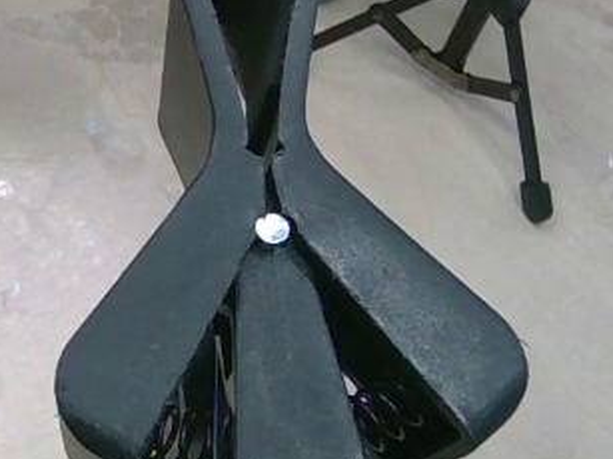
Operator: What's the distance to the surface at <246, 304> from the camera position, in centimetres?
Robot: The surface at <246, 304> lies at roughly 9.7 cm from the camera.
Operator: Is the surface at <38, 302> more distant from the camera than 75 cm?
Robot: nope
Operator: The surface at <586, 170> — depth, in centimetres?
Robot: From the viewpoint of this photo, the surface at <586, 170> is 51.4 cm away.
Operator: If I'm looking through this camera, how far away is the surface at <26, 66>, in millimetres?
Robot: Seen from the camera, the surface at <26, 66> lies at a depth of 477 mm.
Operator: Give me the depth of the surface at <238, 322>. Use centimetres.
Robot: The camera is separated from the surface at <238, 322> by 9.6 cm.
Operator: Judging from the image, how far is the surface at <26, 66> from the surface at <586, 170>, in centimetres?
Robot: In the real scene, the surface at <26, 66> and the surface at <586, 170> are separated by 31.4 cm, point to point.
